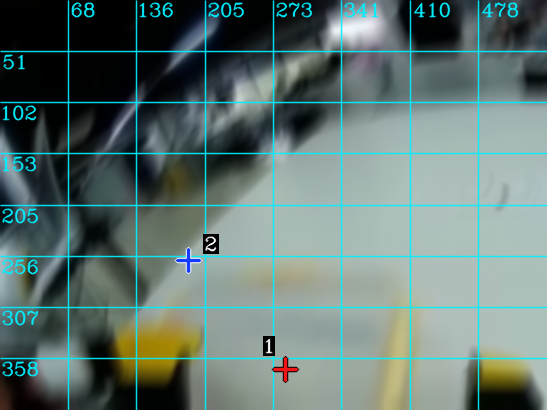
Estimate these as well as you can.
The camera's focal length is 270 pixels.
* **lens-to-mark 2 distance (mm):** 441
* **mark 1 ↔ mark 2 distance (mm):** 311
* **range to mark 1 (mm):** 174
